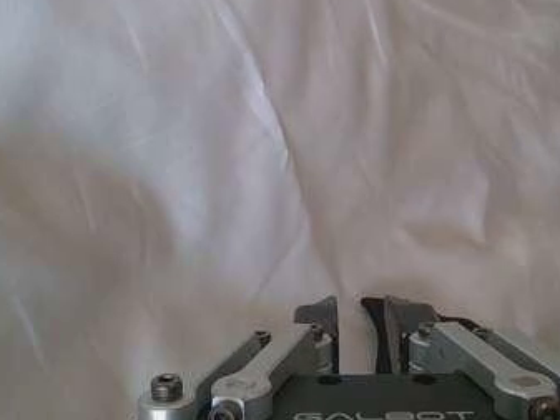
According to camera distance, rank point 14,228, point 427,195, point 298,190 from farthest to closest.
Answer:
point 427,195, point 298,190, point 14,228

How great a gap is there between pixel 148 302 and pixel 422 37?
289mm

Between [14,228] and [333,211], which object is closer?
[14,228]

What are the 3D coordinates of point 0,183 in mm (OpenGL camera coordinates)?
(-69, 7, -166)

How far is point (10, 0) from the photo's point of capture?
0.180m

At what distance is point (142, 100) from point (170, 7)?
38 millimetres

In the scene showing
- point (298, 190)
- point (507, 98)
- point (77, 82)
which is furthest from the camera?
point (507, 98)

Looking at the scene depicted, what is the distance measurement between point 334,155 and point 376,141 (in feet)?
0.105

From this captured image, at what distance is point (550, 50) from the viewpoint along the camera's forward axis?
733 millimetres

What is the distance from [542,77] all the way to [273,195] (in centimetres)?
45.6

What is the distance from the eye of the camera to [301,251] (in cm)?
25.7

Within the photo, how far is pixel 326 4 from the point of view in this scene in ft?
0.969

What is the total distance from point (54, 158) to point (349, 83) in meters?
0.149

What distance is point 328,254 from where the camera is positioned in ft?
0.883

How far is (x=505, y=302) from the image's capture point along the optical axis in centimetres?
32.3

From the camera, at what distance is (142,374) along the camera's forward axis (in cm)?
19.1

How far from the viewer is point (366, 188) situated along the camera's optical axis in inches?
11.47

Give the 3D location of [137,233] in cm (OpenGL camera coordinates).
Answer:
(-4.3, -0.7, -20.4)

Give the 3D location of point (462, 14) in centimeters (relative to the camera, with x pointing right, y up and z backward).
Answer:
(15.2, 16.3, -52.6)

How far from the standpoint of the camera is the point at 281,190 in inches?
9.84

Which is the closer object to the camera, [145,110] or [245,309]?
[145,110]

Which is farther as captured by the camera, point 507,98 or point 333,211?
point 507,98
